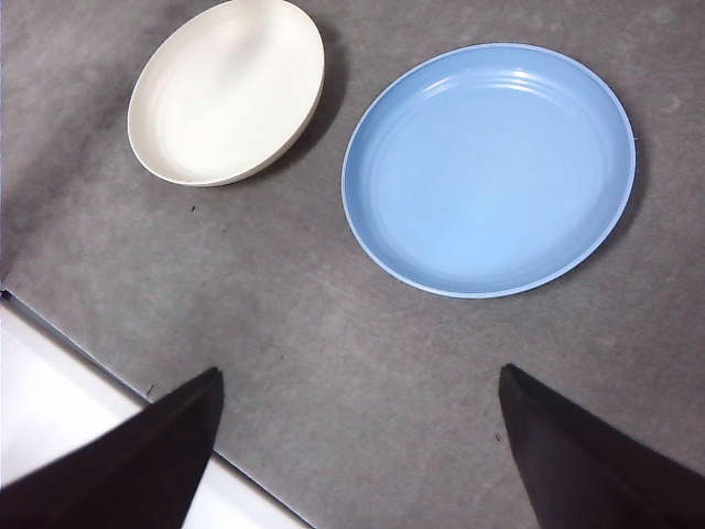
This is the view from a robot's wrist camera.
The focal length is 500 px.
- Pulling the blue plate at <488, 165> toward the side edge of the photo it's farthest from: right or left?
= left
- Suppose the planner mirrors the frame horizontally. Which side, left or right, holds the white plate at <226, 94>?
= right
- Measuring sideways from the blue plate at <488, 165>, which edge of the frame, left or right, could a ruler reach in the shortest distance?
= right
